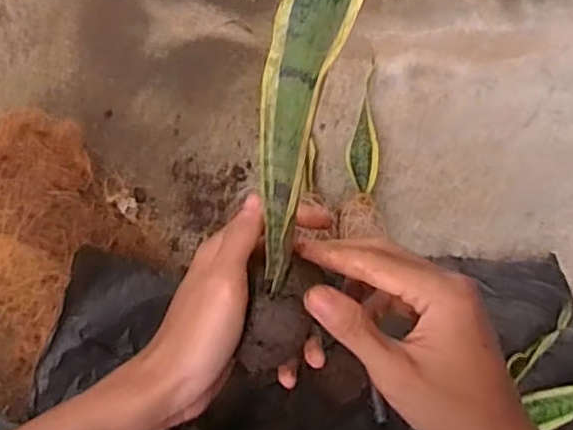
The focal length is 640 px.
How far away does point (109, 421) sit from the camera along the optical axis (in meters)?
0.320

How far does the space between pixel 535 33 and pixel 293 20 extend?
93.8 cm

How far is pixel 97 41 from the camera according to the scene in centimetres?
98.8

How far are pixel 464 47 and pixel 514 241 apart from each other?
1.135 ft

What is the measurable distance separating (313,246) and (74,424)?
0.149 m

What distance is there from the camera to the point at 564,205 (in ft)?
3.074

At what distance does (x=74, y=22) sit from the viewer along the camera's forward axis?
39.61 inches

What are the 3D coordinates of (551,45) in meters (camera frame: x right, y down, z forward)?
(0.425, -0.275, 1.047)

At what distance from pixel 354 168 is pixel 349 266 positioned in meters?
0.579

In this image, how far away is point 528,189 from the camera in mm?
948

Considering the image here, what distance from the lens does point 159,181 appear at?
89.1cm

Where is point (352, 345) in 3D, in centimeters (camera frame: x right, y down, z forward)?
(3.1, 6.3, 31.7)

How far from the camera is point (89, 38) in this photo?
0.991 m

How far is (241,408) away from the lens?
736 millimetres

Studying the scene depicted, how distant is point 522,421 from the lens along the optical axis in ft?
1.027

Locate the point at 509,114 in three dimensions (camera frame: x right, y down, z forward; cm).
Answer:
(34.3, -15.7, 100.6)

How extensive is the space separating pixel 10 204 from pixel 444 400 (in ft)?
2.124
